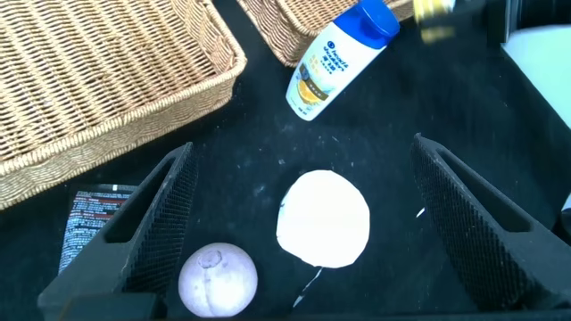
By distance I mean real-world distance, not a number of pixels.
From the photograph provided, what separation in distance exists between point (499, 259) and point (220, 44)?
309 mm

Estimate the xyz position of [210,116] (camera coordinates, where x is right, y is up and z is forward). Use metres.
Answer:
(-0.082, 0.050, 0.339)

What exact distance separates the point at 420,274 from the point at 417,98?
277 mm

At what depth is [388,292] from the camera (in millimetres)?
343

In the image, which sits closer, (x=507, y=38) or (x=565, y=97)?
(x=507, y=38)

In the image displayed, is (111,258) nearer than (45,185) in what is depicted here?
Yes

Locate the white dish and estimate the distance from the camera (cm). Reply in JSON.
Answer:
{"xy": [323, 219], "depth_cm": 30.4}

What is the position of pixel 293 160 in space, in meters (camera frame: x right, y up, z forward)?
(0.017, -0.001, 0.359)

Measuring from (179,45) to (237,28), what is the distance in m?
0.089

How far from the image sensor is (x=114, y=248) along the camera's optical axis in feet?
0.232

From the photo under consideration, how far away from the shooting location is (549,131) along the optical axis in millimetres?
584

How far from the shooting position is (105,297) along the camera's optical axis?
5.8 cm

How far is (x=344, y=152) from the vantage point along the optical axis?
0.391 metres

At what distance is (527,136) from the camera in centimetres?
55.2

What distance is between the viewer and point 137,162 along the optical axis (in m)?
0.293

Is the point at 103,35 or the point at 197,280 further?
the point at 103,35

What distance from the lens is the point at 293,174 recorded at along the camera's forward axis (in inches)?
13.87

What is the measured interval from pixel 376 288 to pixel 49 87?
0.411 meters
